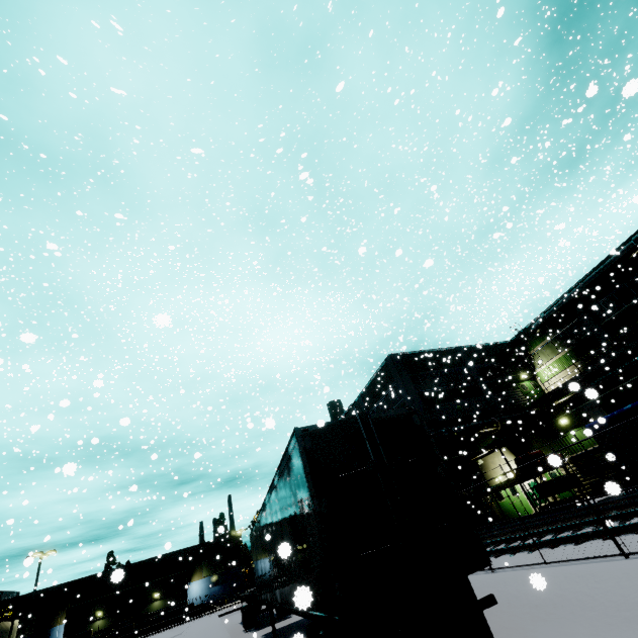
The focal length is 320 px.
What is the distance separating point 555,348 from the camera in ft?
106

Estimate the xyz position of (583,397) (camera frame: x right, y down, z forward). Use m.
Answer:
(22.87, 6.88, 27.92)

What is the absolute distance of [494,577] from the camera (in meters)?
8.71

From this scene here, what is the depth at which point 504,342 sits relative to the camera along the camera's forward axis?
36.5 m

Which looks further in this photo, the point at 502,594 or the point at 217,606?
the point at 217,606

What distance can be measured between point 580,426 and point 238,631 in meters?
26.5

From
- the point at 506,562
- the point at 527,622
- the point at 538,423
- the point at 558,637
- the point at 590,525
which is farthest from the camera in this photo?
the point at 538,423

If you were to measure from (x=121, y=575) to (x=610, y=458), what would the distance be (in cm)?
985

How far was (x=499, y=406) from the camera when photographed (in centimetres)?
3012

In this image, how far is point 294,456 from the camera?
6.23 meters

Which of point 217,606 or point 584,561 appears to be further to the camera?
point 217,606

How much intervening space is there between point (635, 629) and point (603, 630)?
45cm

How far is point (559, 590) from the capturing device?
6.44 meters

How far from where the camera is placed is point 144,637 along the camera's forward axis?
45.1 meters

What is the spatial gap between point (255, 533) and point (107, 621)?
195 ft

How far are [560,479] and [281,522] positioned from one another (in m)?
16.2

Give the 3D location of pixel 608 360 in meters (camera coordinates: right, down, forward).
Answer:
(22.75, 3.33, 25.47)

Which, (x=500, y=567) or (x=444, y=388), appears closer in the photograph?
(x=500, y=567)

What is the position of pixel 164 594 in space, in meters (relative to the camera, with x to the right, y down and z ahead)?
(-25.57, 45.58, 53.10)

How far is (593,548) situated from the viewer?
7503 millimetres

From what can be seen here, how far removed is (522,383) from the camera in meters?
33.0

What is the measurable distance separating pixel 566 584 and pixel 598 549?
1.57 m

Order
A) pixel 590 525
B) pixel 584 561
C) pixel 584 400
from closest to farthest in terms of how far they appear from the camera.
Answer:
pixel 584 561, pixel 590 525, pixel 584 400
